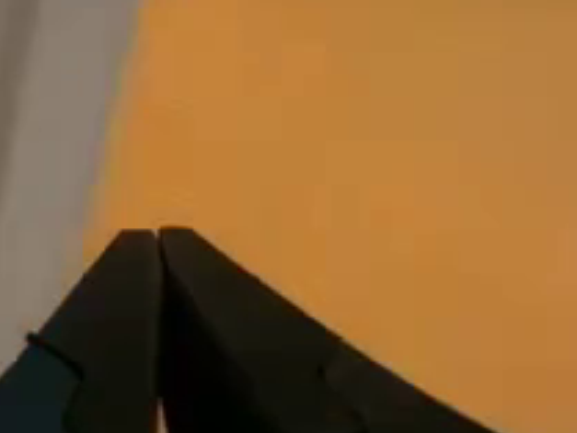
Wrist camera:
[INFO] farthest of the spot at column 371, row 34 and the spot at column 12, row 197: the spot at column 371, row 34
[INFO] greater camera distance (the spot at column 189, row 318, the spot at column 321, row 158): the spot at column 321, row 158
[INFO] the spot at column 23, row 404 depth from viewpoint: 0.062 m
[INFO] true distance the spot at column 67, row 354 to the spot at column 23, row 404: 0.009 m
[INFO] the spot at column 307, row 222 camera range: 0.170 m
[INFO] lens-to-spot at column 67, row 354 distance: 0.070 m
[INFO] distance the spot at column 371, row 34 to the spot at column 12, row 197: 0.087 m
